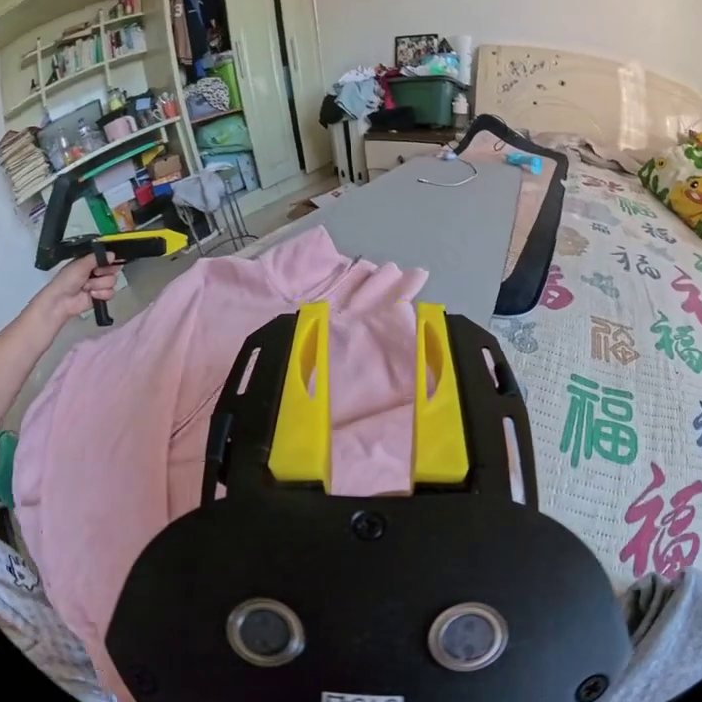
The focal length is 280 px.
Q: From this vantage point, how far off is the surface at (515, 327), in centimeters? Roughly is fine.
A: 36 centimeters
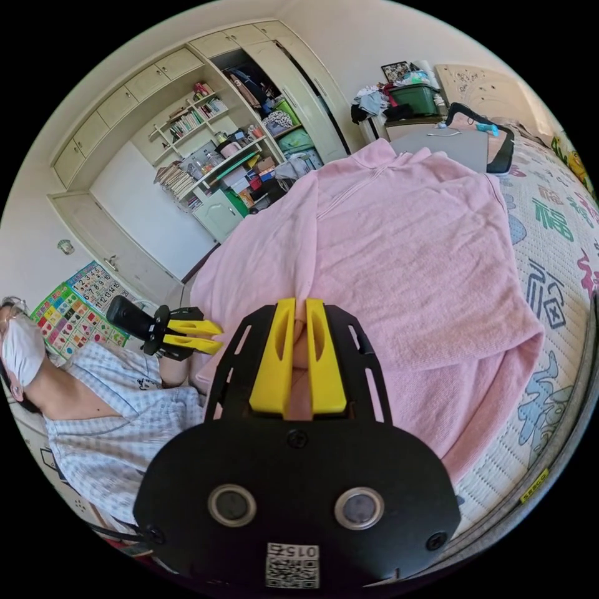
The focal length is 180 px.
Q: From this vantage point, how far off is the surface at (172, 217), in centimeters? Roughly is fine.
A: 220 centimeters
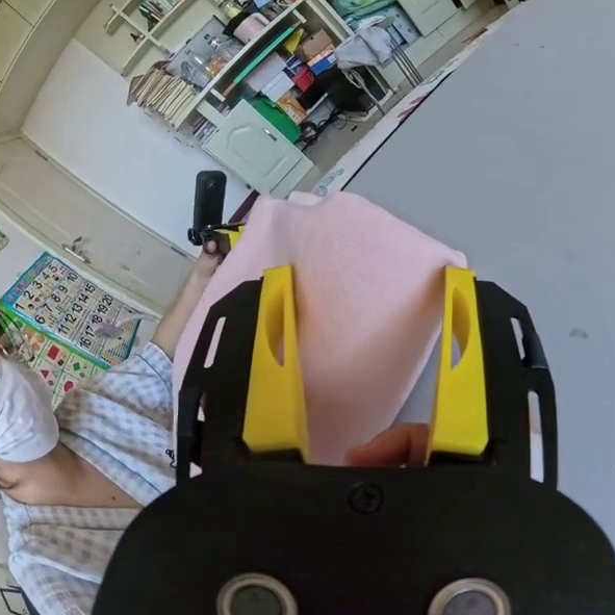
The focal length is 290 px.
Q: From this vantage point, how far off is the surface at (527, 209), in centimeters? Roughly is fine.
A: 17 centimeters
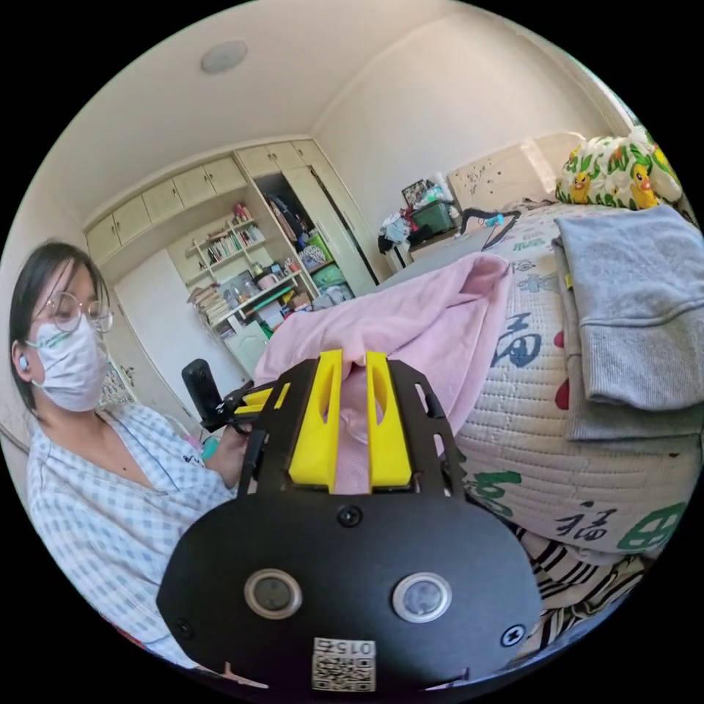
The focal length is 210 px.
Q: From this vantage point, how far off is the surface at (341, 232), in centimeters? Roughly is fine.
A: 288 centimeters
